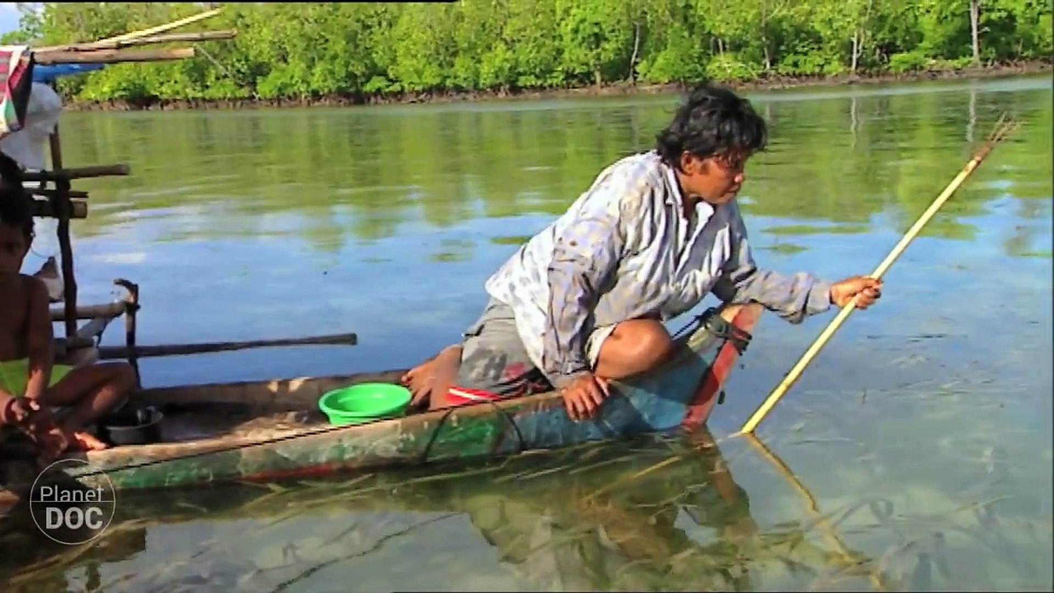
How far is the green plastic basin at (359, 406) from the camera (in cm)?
420.3
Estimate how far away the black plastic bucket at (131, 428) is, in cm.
407.4
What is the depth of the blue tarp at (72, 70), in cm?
492.2
